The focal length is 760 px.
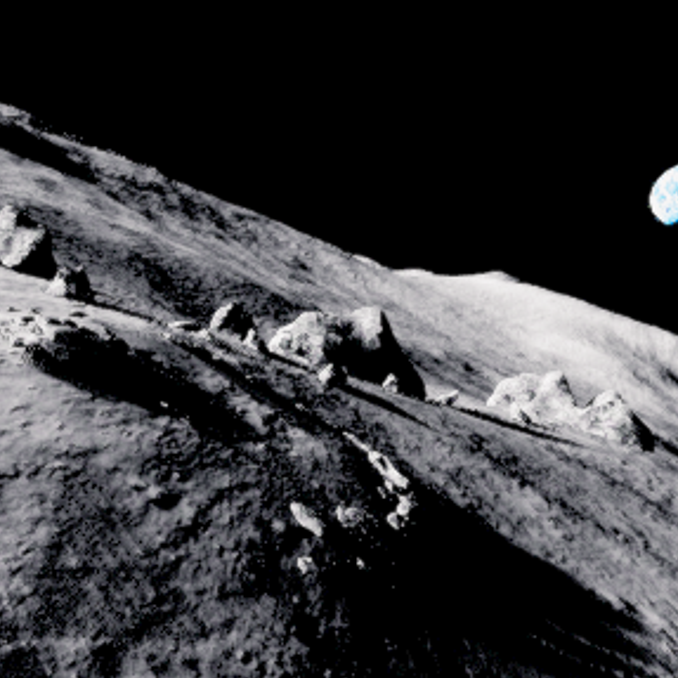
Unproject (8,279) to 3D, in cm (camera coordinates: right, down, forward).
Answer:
(-2137, -381, 4736)

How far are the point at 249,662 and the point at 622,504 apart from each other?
4269cm

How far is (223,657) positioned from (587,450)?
209 feet

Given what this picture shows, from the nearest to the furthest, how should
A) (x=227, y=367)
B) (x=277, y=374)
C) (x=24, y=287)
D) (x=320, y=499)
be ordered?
(x=320, y=499)
(x=227, y=367)
(x=277, y=374)
(x=24, y=287)

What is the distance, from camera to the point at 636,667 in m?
23.4

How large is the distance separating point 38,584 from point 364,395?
117ft

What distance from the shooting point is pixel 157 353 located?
90.4ft

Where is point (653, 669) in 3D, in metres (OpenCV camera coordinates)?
(9.41, 9.97, 23.91)

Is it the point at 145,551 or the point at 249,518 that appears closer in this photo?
the point at 145,551

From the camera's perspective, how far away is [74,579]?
12.2 meters

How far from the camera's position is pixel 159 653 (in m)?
11.7

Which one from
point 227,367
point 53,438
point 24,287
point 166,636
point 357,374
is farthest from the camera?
point 357,374

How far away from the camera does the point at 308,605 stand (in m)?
15.8

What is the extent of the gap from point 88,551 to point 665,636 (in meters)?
22.3

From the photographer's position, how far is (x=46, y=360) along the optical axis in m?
20.7

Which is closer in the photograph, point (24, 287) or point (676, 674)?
point (676, 674)

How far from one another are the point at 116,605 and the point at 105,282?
215 feet

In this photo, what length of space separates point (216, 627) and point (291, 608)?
230cm

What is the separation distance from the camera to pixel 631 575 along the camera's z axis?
1332 inches

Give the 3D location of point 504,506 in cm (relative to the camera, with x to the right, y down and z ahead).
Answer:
(748, 766, 3560)

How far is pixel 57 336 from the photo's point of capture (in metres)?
20.7

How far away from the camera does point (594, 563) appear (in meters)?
33.0

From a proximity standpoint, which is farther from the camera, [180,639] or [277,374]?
[277,374]
